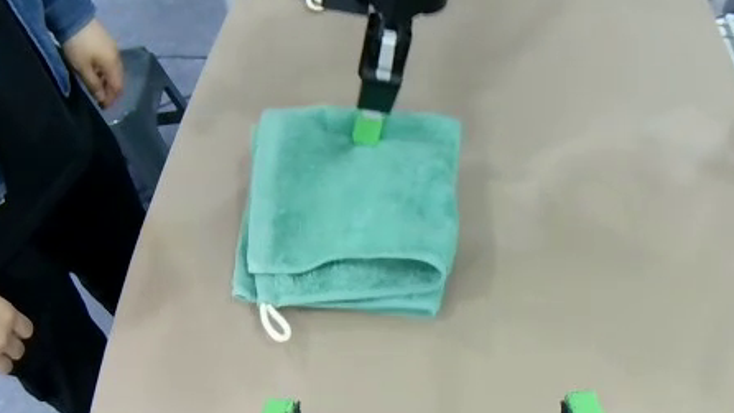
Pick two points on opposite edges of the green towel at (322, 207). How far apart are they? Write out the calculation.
Real size: about 17.0 cm
Endpoints: (248, 202), (457, 217)
Apparent size = sqrt((457 - 248)^2 + (217 - 202)^2) = 210 px
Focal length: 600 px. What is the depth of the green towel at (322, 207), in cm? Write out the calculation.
Depth = focal length * real size / apparent size = 600 * 17.0 / 210 = 48.6 cm
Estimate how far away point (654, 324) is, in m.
0.46
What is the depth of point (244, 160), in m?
0.54
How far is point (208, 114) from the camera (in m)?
0.57
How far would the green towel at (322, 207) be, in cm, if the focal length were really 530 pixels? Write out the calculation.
Depth = focal length * real size / apparent size = 530 * 17.0 / 210 = 42.9 cm
